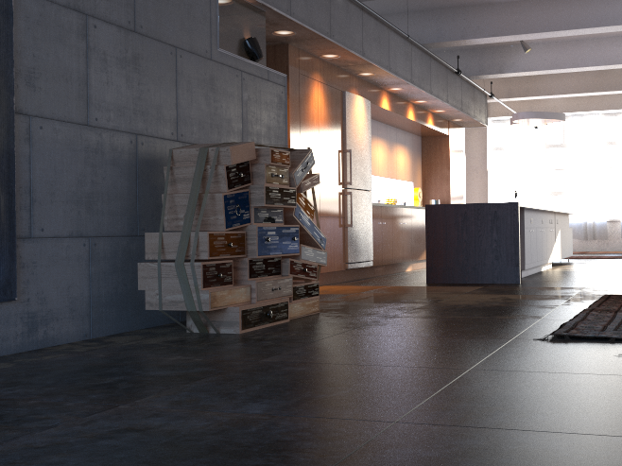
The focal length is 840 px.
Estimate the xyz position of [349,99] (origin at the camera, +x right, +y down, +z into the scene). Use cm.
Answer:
(49, -171, 1072)

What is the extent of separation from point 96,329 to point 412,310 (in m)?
2.52

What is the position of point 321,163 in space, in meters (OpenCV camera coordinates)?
(0.13, -0.83, 10.00)

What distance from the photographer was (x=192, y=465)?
2.35 metres

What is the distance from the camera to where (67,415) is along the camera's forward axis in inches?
121

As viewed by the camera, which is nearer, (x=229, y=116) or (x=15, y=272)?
(x=15, y=272)

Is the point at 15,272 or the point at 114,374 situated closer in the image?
the point at 114,374

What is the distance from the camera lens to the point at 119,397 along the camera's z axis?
3.38 meters

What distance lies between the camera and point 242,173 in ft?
18.8

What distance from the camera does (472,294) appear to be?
8221 millimetres

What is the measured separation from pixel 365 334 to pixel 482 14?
8.23 meters

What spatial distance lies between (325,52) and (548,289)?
3.68m

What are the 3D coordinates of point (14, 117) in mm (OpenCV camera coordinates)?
(-1624, -635, 4740)

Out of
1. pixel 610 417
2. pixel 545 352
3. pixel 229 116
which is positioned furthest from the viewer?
pixel 229 116

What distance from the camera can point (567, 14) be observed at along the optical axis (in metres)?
11.7

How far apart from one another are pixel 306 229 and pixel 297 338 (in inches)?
64.4

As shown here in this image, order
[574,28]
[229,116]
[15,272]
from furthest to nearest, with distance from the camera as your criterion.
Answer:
[574,28] → [229,116] → [15,272]

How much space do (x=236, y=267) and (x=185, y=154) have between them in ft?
2.74

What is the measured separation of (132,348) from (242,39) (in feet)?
11.6

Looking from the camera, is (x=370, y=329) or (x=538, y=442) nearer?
(x=538, y=442)

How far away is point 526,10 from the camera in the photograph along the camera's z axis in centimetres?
1189

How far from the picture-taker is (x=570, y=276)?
10.9 m

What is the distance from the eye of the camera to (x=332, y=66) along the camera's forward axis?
10333 mm
